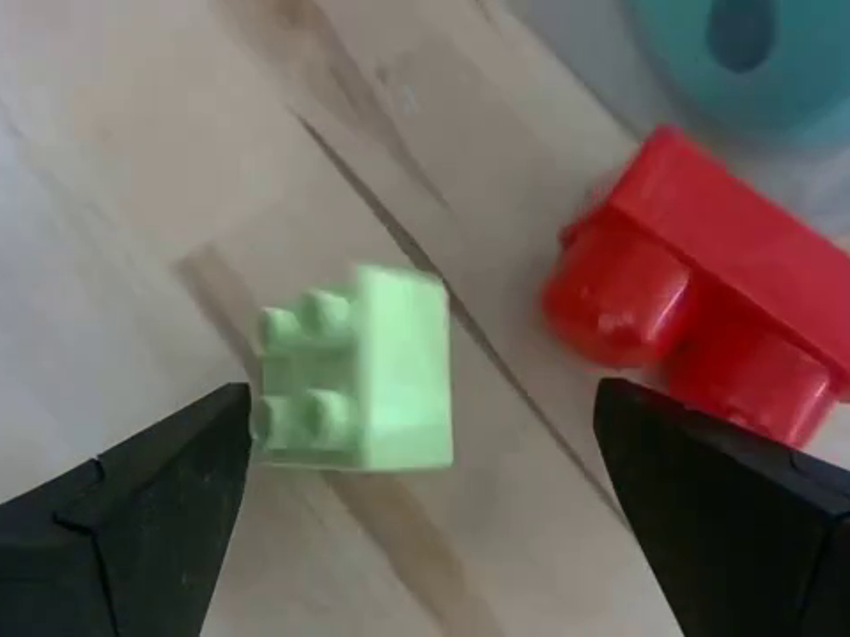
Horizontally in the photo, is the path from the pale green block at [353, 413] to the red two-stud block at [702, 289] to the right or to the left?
right
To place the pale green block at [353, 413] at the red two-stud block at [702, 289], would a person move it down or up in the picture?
up
